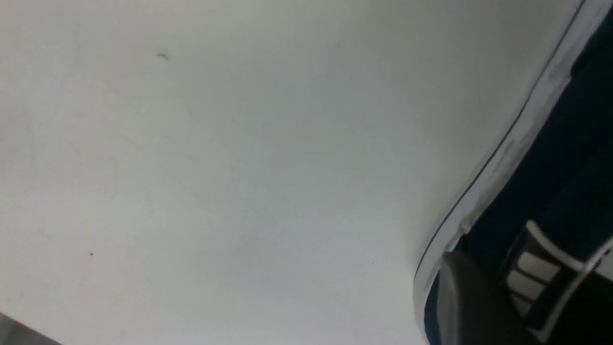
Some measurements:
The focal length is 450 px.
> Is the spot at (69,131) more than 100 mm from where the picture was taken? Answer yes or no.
Yes
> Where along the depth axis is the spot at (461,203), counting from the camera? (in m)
0.151 m
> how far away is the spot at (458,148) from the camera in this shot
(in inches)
5.8 in
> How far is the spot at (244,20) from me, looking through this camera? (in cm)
13.9 cm
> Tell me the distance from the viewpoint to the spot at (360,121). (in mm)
147 mm
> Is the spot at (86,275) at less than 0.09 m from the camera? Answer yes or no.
No
